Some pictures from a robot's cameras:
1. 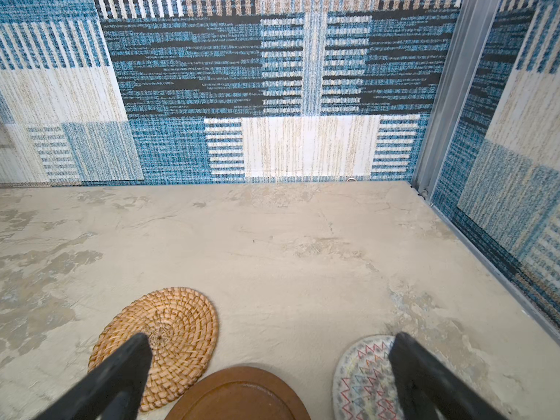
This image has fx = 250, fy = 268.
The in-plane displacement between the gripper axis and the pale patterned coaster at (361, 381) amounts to 7 cm to the right and 11 cm down.
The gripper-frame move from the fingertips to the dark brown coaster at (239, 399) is 2 cm to the left, 11 cm down and 4 cm forward.
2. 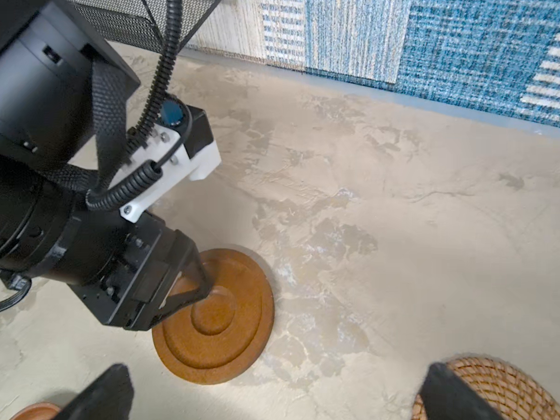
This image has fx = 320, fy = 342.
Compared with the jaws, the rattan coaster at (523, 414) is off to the right.
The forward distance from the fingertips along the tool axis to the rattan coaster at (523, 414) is 7 cm.
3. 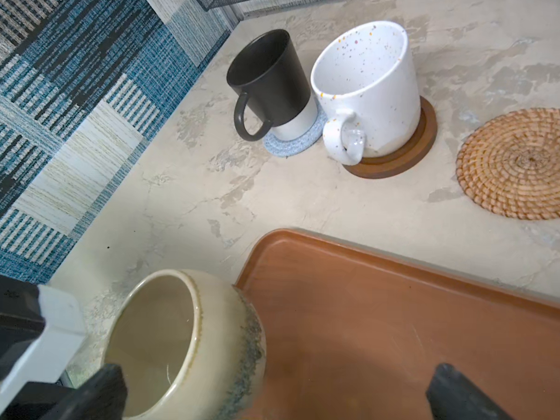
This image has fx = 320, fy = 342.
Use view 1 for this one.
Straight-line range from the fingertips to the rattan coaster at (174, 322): 17 cm.
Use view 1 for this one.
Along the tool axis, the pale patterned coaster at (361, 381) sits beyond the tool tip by 5 cm.
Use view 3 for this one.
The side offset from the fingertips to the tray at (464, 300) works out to 14 cm to the right.
